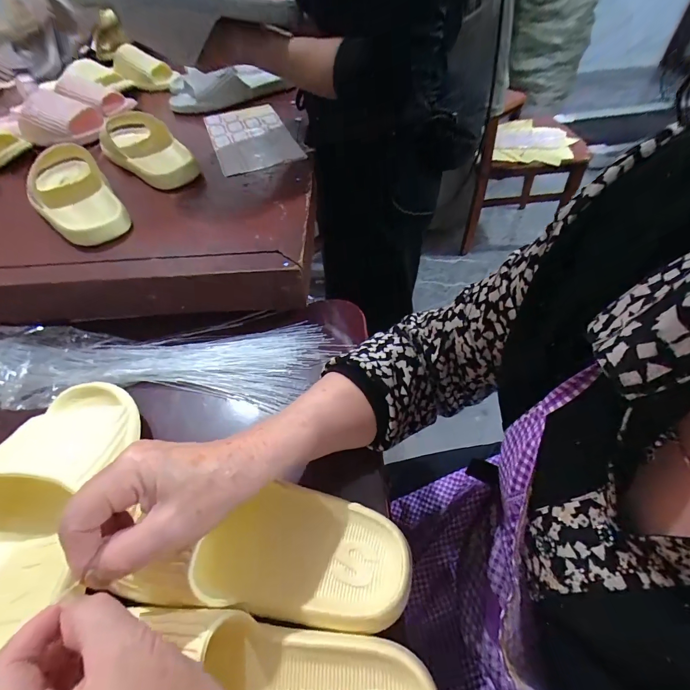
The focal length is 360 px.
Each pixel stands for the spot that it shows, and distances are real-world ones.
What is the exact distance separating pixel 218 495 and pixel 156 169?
526 mm

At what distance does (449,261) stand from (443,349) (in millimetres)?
1488

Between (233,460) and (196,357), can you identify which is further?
(196,357)

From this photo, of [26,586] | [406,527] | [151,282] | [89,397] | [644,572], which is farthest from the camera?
[406,527]

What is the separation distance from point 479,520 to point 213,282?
442 mm

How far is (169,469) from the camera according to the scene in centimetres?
21.6

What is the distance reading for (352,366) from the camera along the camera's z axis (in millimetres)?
320

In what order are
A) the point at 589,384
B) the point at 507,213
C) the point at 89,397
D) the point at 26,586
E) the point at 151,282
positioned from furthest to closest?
1. the point at 507,213
2. the point at 151,282
3. the point at 89,397
4. the point at 26,586
5. the point at 589,384

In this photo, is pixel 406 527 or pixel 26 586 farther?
pixel 406 527

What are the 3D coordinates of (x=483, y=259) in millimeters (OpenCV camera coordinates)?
(642, -396, 1682)

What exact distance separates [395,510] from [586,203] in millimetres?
469

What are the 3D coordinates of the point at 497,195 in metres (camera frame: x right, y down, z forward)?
(0.651, -0.636, 1.549)

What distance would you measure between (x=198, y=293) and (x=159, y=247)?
0.256ft

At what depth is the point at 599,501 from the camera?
0.689 ft

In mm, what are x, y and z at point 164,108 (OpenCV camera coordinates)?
(-378, -497, 763)

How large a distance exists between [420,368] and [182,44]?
0.548 meters

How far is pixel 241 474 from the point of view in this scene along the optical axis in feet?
0.772

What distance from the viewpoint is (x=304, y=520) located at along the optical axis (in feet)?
0.963

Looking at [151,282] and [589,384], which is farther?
[151,282]

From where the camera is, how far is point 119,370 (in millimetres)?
416

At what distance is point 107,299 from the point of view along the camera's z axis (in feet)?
1.461

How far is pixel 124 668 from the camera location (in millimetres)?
164

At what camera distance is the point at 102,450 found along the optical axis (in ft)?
1.010
